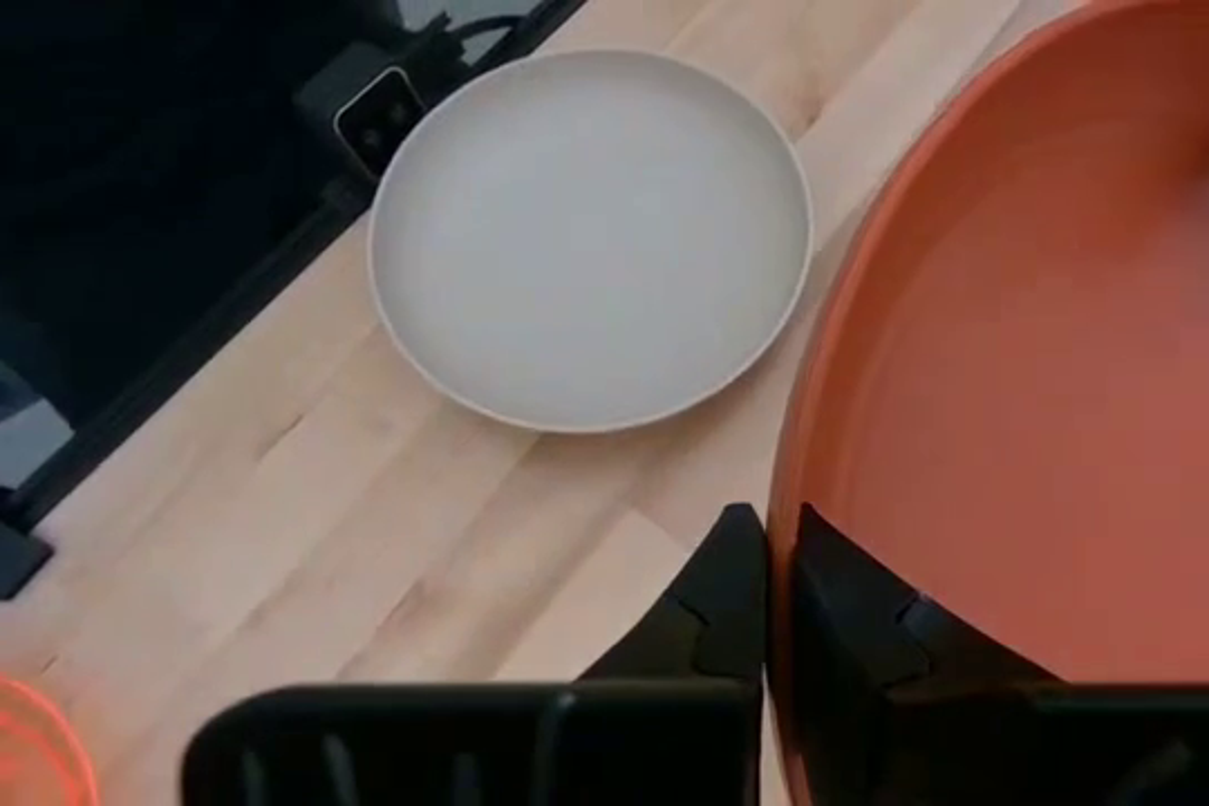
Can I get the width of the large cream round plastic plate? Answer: 7.5 inches
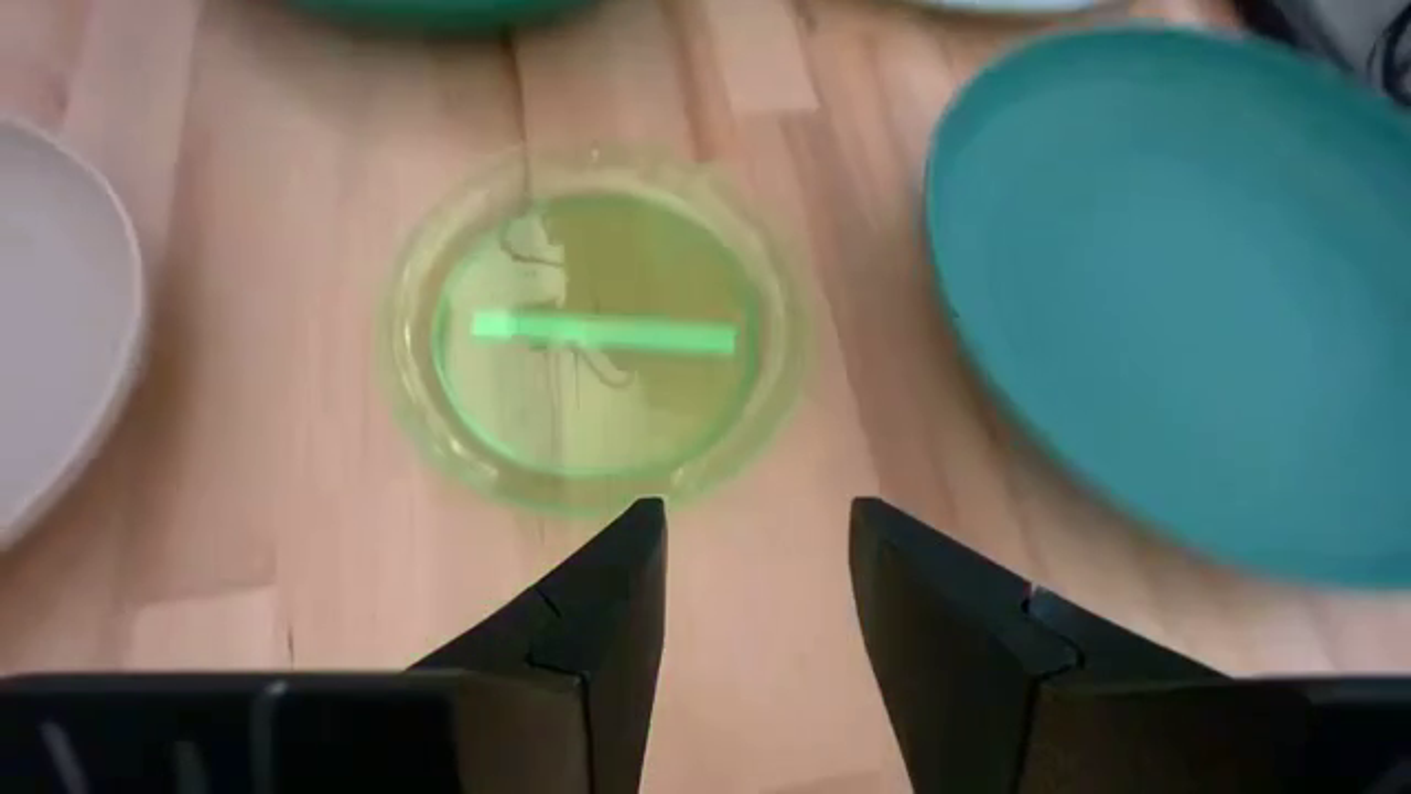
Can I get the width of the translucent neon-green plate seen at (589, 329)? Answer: 6.2 inches
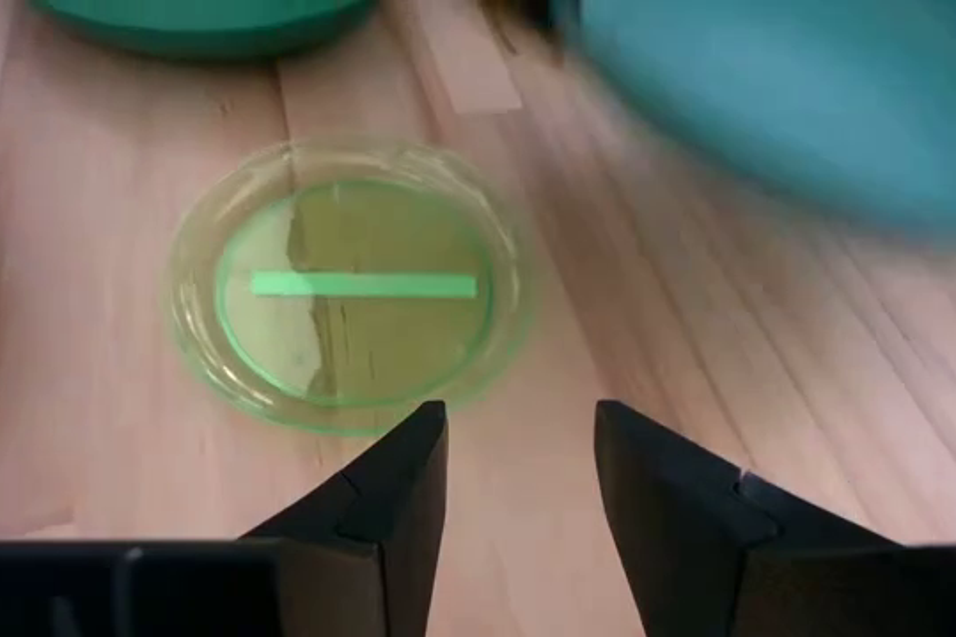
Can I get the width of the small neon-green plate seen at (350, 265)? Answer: 6.1 inches
